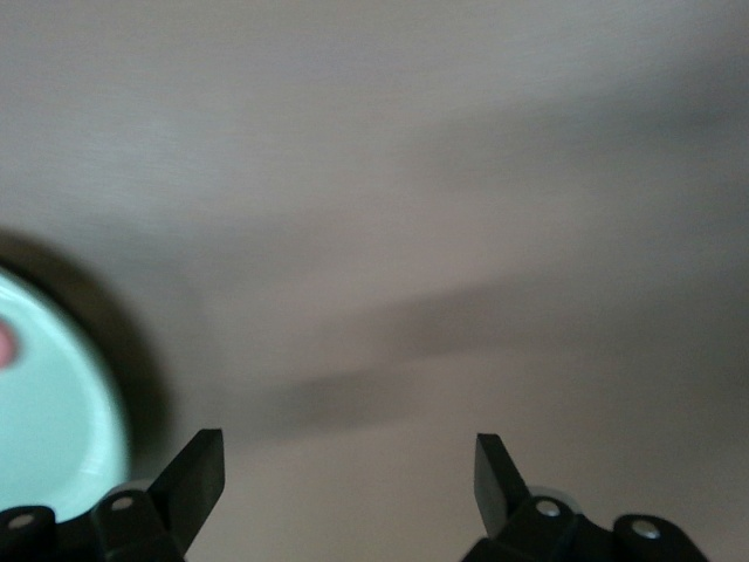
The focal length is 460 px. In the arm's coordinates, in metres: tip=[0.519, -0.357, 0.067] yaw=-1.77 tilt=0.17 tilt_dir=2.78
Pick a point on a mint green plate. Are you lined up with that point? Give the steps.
Mint green plate: at (63, 436)
Where the gripper would land: (362, 369)
Gap right in the picture ≈ -0.164 m
Gap up in the picture ≈ -0.036 m
Picture right, in the arm's axes = (cos(yaw), sin(yaw)) = (cos(-1.77), sin(-1.77)) = (-0.198, -0.980)
Picture up, in the arm's axes = (-sin(yaw), cos(yaw)) = (0.980, -0.198)
Move = gap right * picture right + gap up * picture up = -0.164 * (-0.198, -0.980) + (-0.036) * (0.980, -0.198) = (-0.003, 0.168) m
New position = tip + move = (0.519, -0.357) + (-0.003, 0.168) = (0.516, -0.189) m
Distance to move = sqrt((-0.003)^2 + 0.168^2) = 0.168 m
Lined up (within 0.02 m)? 0.168 >= 0.02, so no
